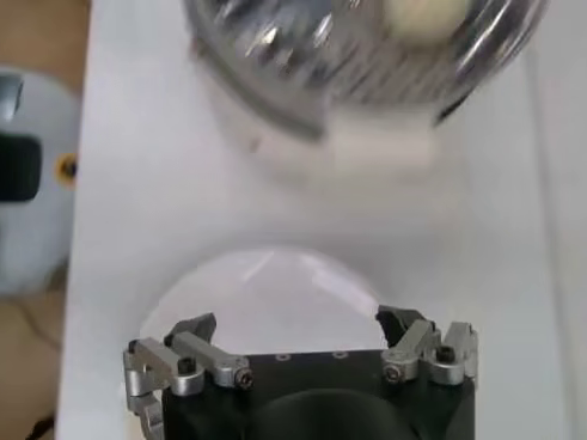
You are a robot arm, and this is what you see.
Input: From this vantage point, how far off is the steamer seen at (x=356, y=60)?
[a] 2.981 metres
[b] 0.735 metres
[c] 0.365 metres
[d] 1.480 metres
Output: [c] 0.365 metres
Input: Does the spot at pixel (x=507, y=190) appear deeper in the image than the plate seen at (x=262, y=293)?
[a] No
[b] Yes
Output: [b] Yes
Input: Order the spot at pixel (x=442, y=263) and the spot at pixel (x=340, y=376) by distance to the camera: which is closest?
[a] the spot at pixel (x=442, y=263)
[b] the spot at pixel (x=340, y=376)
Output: [b] the spot at pixel (x=340, y=376)
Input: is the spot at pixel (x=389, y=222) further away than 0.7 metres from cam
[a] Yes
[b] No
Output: [b] No
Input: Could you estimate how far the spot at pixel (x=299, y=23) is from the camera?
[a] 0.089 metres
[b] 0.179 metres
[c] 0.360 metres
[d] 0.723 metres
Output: [c] 0.360 metres
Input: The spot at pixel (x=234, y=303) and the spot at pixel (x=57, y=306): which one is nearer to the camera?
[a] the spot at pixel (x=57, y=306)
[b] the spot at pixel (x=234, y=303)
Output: [b] the spot at pixel (x=234, y=303)
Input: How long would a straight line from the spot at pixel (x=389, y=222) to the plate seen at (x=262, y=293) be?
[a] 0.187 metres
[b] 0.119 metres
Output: [a] 0.187 metres
